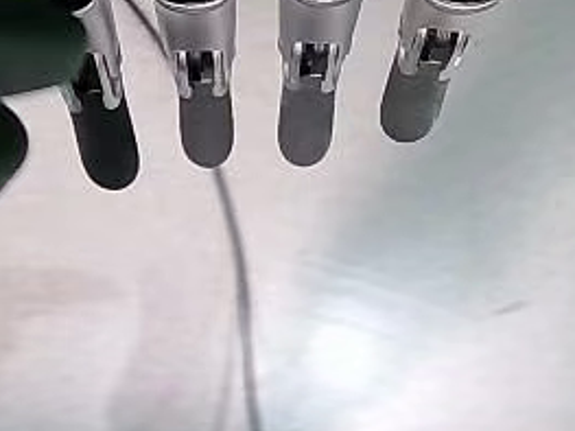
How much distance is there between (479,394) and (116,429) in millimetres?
295

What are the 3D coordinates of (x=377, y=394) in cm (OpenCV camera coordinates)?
(7.2, 14.5, 54.9)

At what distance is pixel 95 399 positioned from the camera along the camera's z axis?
509 millimetres

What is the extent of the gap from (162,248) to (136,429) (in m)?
0.146

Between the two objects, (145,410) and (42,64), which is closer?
(42,64)

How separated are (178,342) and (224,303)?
0.160 feet

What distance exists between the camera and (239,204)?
573 mm

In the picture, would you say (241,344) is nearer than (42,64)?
No

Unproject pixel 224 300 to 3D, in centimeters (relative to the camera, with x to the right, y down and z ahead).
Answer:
(-5.2, 6.9, 54.8)

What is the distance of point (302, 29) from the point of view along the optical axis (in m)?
0.163

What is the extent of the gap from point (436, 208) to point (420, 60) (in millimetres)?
452

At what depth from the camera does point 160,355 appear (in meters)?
0.527

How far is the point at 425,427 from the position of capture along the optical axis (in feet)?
1.799

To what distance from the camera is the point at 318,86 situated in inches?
7.09

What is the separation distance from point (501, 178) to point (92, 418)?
0.397 m

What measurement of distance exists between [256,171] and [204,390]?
0.186m

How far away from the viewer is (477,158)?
0.619m

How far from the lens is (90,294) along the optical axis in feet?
1.743

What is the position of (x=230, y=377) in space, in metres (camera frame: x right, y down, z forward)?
(-0.045, 0.128, 0.532)

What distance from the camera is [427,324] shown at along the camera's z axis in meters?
0.572
